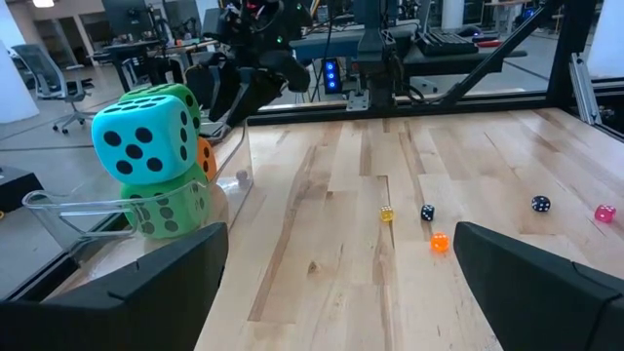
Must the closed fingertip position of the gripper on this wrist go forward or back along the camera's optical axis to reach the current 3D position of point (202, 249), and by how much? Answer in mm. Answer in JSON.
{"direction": "back", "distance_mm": 23}

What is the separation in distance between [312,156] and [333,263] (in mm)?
281

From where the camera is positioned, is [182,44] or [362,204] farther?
[182,44]

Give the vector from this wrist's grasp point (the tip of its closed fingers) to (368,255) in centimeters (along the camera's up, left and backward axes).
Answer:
(-6.2, -4.6, -22.1)

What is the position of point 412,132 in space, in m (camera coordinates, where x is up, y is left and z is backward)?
(0.093, -0.195, -0.628)

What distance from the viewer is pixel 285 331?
0.263 meters

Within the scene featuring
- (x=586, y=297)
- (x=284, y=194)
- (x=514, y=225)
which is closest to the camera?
(x=586, y=297)

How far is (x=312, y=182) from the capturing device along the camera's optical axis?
488 mm

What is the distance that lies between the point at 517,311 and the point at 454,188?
375 mm

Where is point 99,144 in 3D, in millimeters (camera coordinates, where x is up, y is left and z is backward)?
(34, 214, -311)

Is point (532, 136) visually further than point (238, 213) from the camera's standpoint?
Yes

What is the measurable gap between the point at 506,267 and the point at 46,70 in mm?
5072

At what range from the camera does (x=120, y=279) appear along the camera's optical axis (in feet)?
0.214

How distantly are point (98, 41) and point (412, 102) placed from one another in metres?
5.383

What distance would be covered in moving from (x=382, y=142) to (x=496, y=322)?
52.5 centimetres

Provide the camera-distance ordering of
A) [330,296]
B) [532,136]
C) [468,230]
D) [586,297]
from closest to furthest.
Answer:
[586,297], [468,230], [330,296], [532,136]

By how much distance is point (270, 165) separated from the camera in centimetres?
56.2

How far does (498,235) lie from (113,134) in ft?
1.099

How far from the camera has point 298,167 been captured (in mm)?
544

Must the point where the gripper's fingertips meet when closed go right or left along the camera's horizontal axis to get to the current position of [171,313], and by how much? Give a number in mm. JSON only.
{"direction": "left", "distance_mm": 43}

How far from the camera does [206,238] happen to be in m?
0.090

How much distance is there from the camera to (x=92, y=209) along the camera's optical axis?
30.0 cm

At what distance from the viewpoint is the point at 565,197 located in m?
0.381

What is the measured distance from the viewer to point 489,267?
89 mm

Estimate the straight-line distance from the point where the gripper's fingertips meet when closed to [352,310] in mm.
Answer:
190

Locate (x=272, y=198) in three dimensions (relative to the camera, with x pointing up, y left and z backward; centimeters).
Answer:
(-2.9, 6.1, -45.9)
